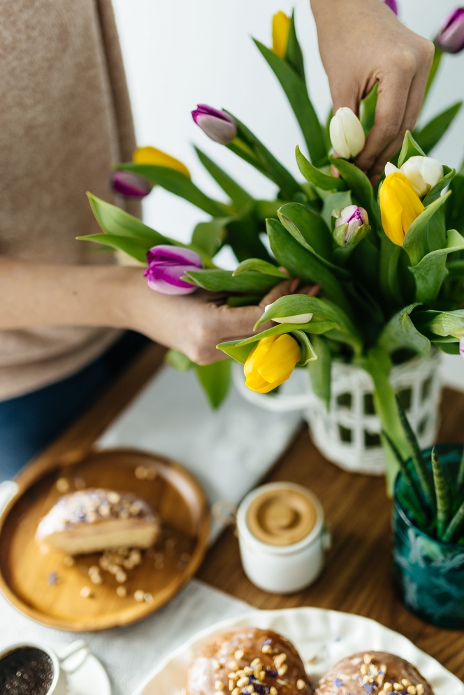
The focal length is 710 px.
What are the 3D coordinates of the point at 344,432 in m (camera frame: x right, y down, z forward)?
(0.14, 0.10, 0.87)

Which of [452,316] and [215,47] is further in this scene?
[215,47]

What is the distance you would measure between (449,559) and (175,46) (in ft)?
3.49

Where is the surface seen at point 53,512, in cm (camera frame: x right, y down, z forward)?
(-22, 20, 85)

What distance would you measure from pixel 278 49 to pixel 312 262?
0.24m

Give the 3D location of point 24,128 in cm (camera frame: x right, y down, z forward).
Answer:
(-24, -26, 85)

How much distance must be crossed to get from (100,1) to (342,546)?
2.38 ft

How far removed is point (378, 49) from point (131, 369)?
635mm

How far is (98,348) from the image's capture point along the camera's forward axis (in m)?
1.07

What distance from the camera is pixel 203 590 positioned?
807mm

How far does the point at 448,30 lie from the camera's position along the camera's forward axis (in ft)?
2.27

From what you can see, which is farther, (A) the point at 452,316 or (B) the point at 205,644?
(B) the point at 205,644

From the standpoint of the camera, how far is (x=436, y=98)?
1.08 metres

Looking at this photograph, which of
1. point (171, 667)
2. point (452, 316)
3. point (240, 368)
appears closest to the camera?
point (452, 316)

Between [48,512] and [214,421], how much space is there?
10.3 inches

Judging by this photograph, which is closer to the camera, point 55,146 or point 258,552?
point 258,552

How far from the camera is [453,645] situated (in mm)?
727

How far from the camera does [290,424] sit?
0.99 m

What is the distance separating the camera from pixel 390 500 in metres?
0.88

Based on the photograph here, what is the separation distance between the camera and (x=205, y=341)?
0.68 m

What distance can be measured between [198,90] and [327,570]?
3.08 feet

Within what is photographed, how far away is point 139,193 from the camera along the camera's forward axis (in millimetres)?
764

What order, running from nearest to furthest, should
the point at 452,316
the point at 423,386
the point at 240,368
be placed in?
the point at 452,316, the point at 423,386, the point at 240,368
